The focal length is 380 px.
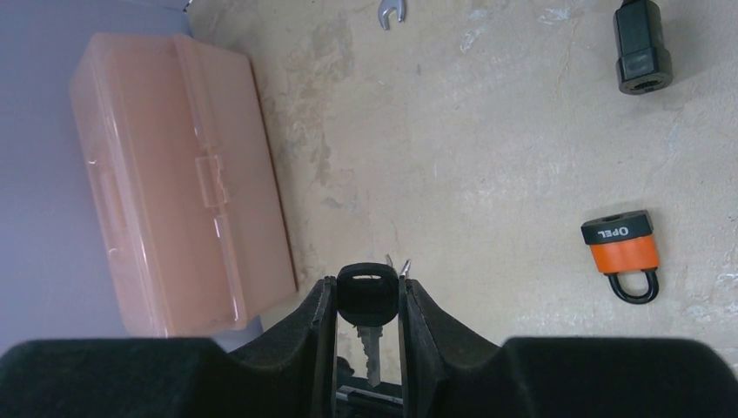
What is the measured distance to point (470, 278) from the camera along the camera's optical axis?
0.404m

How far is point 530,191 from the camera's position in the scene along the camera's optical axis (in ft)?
1.138

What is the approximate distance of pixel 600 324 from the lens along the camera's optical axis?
326 millimetres

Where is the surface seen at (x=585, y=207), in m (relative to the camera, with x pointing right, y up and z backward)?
(0.177, 0.006, -0.318)

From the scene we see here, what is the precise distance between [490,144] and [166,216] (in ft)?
1.311

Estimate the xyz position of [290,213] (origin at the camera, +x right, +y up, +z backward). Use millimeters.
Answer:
(-137, 1, -603)

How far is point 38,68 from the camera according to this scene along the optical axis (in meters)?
0.578

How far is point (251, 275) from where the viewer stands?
21.49 inches

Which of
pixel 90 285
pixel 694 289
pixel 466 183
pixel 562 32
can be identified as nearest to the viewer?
pixel 694 289

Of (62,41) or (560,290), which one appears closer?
(560,290)

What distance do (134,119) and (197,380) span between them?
0.532m

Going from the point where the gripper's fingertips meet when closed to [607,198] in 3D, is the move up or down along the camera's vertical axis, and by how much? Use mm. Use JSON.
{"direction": "up", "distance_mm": 39}

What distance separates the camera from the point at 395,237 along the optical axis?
0.464 m

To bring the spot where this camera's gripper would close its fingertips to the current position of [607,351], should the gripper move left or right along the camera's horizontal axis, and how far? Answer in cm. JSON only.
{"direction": "right", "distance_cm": 2.3}

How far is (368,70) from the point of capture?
44.9 cm

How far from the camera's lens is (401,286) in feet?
0.431

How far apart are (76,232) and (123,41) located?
1.013 feet

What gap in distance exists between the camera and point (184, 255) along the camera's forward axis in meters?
0.488

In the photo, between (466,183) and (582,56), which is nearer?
(582,56)

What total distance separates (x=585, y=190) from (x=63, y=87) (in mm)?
753

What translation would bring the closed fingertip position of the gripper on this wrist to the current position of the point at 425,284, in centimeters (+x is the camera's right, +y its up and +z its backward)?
(6.0, -5.6, -29.8)

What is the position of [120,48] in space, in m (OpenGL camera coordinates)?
(-0.315, 0.204, -0.460)

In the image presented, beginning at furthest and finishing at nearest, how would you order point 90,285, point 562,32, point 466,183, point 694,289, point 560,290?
1. point 90,285
2. point 466,183
3. point 560,290
4. point 562,32
5. point 694,289

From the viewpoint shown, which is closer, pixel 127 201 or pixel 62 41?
pixel 127 201

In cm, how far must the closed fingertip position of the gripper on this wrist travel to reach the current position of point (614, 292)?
25.4

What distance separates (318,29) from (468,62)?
0.230 m

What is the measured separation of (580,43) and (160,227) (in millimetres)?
493
